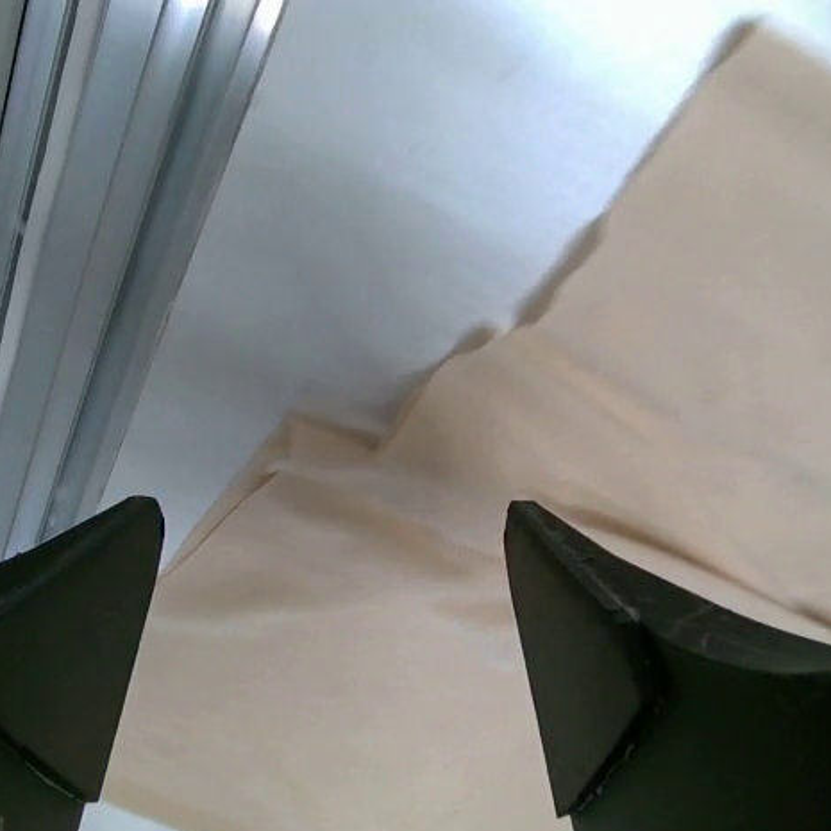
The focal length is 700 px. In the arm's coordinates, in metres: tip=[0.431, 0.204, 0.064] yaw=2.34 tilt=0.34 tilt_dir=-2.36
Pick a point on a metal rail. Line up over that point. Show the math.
Metal rail: at (102, 233)
Going straight down, the gripper lands at: (337, 398)
Gap right in the image ≈ -0.062 m
Gap up in the image ≈ 0.042 m
Image right, in the arm's axes = (cos(yaw), sin(yaw)) = (cos(2.34), sin(2.34)) = (-0.696, 0.718)
Image up, in the arm's axes = (-sin(yaw), cos(yaw)) = (-0.718, -0.696)
Move = gap right · image right + gap up · image up = -0.062 · (-0.696, 0.718) + 0.042 · (-0.718, -0.696) = (0.013, -0.074) m
Target = tip + move = (0.431, 0.204) + (0.013, -0.074) = (0.444, 0.130) m
Length of the move = √(0.013² + (-0.074)²) = 0.075 m
Lined up already (within 0.02 m)? 0.075 ≥ 0.02, so no
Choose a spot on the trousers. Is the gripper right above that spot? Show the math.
Trousers: at (690, 394)
Going straight down, the gripper lands at: (337, 398)
Gap right in the image ≈ 0.096 m
Gap up in the image ≈ 0.003 m
Image right, in the arm's axes = (cos(yaw), sin(yaw)) = (cos(2.34), sin(2.34)) = (-0.696, 0.718)
Image up, in the arm's axes = (-sin(yaw), cos(yaw)) = (-0.718, -0.696)
Move = gap right · image right + gap up · image up = 0.096 · (-0.696, 0.718) + 0.003 · (-0.718, -0.696) = (-0.069, 0.067) m
Target = tip + move = (0.431, 0.204) + (-0.069, 0.067) = (0.362, 0.271) m
Length of the move = √((-0.069)² + 0.067²) = 0.096 m
Lined up (within 0.02 m)? 0.096 ≥ 0.02, so no
